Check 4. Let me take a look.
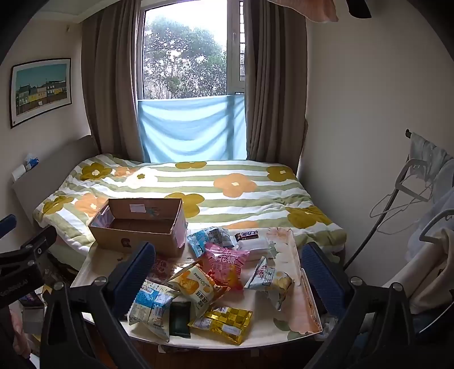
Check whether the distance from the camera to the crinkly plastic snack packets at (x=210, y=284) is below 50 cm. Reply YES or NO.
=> YES
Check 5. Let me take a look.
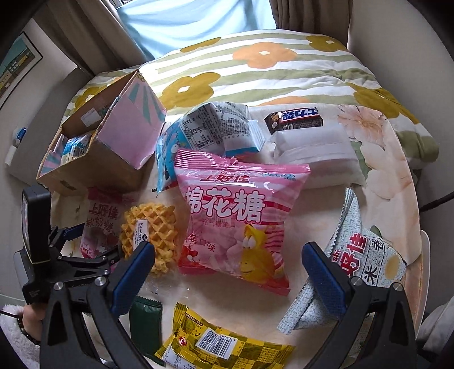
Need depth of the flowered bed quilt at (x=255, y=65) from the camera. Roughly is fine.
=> 57 cm
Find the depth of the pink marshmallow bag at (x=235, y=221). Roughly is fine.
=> 12 cm
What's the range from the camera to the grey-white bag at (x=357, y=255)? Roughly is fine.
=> 9 cm
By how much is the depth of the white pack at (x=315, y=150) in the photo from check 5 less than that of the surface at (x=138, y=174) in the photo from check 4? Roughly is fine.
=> 114 cm
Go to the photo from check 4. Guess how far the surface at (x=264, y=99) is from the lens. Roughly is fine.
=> 129 cm
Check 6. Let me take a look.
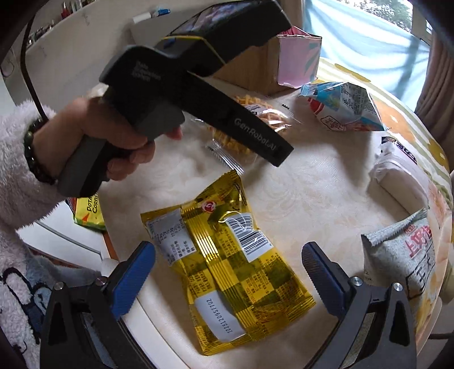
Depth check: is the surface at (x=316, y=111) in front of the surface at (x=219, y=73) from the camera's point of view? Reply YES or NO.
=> YES
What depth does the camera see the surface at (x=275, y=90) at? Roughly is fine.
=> 23 cm
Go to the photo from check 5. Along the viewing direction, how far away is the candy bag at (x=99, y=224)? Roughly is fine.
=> 20 cm
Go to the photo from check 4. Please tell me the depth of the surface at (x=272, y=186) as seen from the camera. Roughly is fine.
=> 119 cm
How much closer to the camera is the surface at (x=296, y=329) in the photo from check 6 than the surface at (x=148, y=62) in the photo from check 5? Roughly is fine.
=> 83 cm
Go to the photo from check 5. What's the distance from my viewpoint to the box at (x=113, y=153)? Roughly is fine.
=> 17 cm
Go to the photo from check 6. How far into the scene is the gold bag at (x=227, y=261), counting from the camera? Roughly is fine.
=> 10 cm
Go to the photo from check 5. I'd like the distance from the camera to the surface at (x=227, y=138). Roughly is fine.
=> 16 cm
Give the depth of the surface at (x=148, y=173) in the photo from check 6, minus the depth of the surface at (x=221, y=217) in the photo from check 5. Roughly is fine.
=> 6 cm
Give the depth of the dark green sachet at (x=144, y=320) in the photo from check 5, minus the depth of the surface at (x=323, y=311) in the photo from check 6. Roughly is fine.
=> 6 cm
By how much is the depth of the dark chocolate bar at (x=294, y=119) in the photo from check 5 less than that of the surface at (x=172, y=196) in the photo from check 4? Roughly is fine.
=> 90 cm
